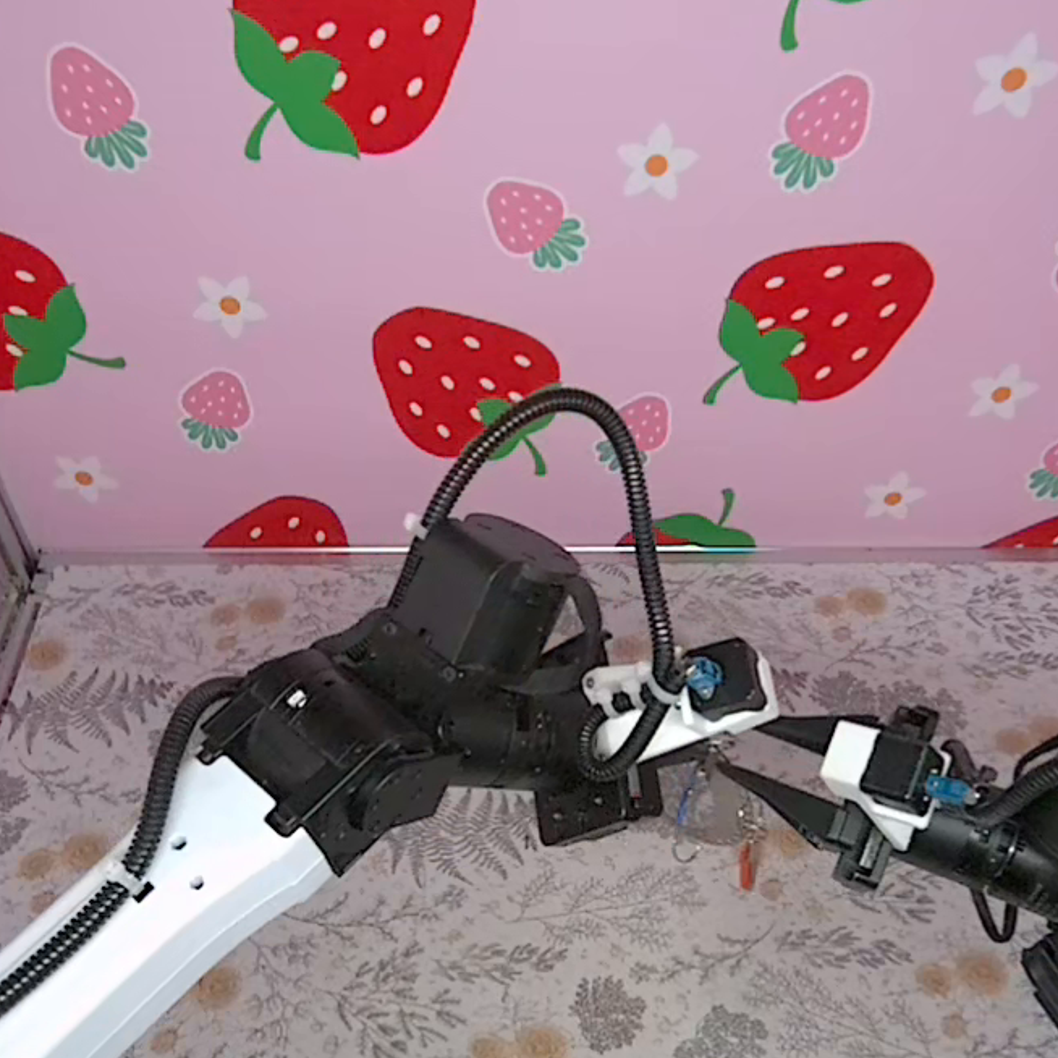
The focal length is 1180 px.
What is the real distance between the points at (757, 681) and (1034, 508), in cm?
82.8
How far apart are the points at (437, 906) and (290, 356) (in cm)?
52.4
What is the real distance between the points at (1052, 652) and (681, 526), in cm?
38.7
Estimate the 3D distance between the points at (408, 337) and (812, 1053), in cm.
71.0
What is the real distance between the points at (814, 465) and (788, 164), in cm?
31.8
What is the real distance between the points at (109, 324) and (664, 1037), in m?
0.786
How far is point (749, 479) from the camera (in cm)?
120.5
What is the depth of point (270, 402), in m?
1.136
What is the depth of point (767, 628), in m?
1.184
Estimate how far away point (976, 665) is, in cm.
115.5
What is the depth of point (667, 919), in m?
0.981
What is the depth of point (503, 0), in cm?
86.5
